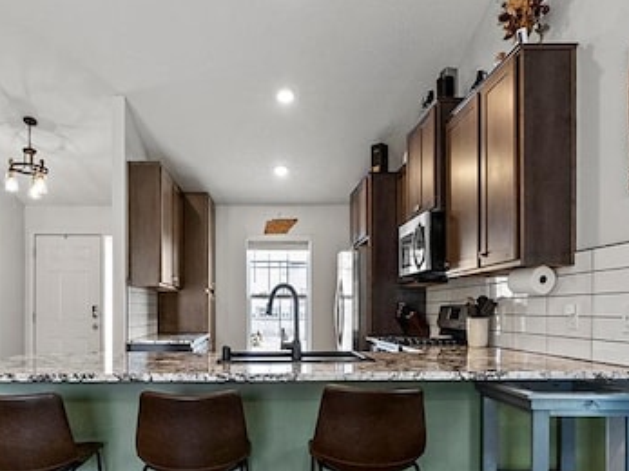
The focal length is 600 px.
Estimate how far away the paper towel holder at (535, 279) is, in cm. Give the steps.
Edge pixels: (507, 280), (557, 280)
Physical size ≈ 23.5 cm
Size in the image = 557 − 507 = 50 px
Depth = focal length × physical size ÷ size in the image = 600 × 23.5 ÷ 50 = 282.0 cm
